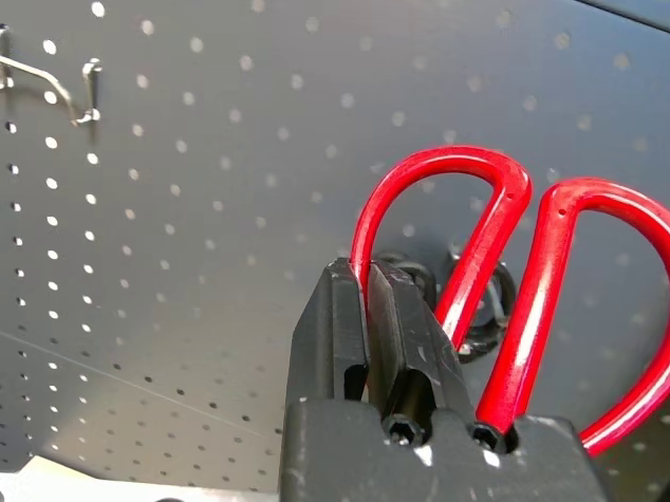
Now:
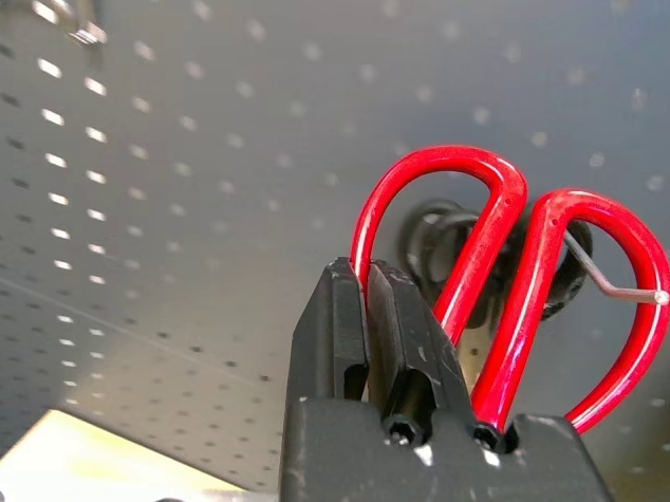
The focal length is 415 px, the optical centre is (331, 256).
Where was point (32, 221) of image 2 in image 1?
[24, 274]
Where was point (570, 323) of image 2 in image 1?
hidden
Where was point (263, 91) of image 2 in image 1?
[241, 163]
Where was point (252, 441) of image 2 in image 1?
[234, 480]
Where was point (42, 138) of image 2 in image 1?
[38, 201]
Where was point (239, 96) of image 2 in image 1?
[220, 167]
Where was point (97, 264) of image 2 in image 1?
[86, 313]
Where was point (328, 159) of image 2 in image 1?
[299, 220]
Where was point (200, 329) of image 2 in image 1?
[184, 372]
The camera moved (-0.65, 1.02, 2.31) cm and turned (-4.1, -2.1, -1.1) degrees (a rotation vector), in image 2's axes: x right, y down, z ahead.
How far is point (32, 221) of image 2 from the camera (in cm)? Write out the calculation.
Match in image 1: (24, 274)
Lens distortion: small
Corrected for the turn = (24, 274) rotated by (4.1, 2.1, 1.1) degrees = (47, 239)
Parallax in y = 239 - 221 = 18 px
Pixels from centre = 239 - 256 = -17 px
Depth = (focal length * move down - pixels from centre * move ahead) / parallax = (415 * 1.02 - (-17) * 2.31) / 18 = (423.3 - (-39.27)) / 18 = 462.57 / 18 = 25.7 cm
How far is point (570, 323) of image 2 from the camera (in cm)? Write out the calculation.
Match in image 1: hidden, so can't triangulate
Depth: about 19.0 cm
